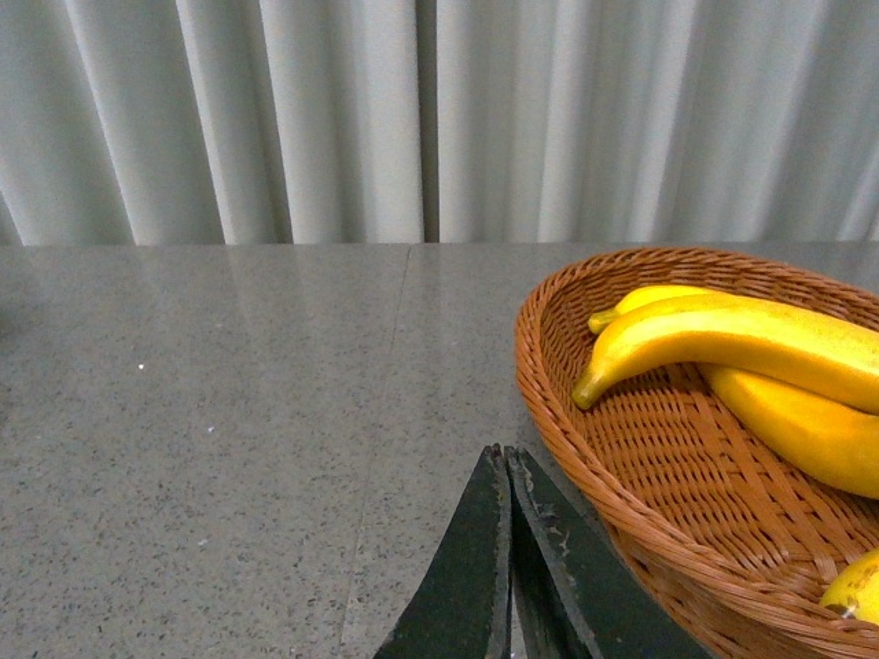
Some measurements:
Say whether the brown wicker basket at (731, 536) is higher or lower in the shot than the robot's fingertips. lower
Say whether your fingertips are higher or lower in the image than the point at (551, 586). higher
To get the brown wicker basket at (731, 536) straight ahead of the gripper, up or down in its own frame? down
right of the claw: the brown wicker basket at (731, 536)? yes
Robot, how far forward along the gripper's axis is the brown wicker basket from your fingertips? around 10.4 cm
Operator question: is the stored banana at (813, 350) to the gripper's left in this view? no
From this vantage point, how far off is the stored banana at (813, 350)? around 28.9 cm
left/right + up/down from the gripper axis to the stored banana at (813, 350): 19.1 cm right / 8.2 cm down
